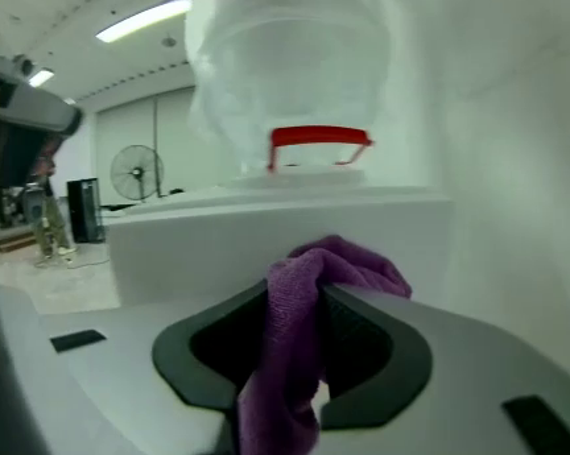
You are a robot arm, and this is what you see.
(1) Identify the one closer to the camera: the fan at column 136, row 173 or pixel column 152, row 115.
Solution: The fan at column 136, row 173 is the nearer one.
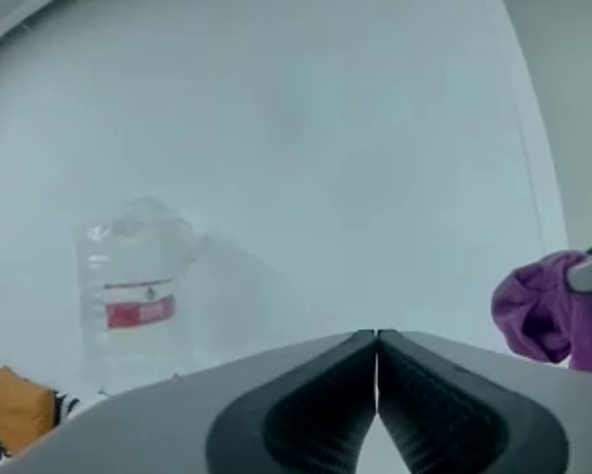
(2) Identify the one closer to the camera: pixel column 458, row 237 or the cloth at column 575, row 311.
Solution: The cloth at column 575, row 311 is the nearer one.
